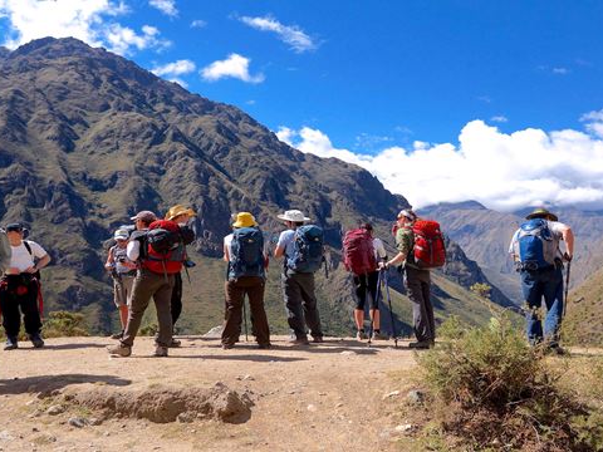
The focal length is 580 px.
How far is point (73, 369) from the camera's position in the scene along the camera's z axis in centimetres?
871

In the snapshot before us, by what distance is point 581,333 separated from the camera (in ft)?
26.4

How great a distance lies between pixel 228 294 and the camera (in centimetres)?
1082

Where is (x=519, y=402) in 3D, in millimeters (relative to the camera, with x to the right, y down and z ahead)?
(2408, 1950, 6347)

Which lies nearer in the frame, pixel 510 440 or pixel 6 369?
pixel 510 440

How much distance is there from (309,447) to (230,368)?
8.75 ft

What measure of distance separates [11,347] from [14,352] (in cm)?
47

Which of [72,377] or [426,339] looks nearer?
[72,377]

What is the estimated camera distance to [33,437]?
6442 mm

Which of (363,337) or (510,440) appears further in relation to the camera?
(363,337)

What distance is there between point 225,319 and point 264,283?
1008mm

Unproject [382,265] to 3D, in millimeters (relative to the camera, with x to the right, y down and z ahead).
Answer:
(1640, 803, 11659)

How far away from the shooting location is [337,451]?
6261 millimetres

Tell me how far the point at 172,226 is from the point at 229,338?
2.58 metres

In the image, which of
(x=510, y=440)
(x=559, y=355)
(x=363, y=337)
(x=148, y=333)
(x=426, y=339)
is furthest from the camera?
(x=148, y=333)

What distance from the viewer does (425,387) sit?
7.16 meters

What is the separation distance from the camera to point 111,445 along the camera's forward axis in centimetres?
633

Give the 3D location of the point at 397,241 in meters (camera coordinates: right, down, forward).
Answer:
(1.78, 0.29, 10.67)

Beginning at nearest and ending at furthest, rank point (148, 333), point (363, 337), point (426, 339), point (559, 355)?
point (559, 355) → point (426, 339) → point (363, 337) → point (148, 333)

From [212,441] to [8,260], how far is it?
13.7 feet

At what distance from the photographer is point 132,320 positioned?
982 centimetres

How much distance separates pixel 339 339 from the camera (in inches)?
523

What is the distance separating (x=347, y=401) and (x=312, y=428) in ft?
2.52
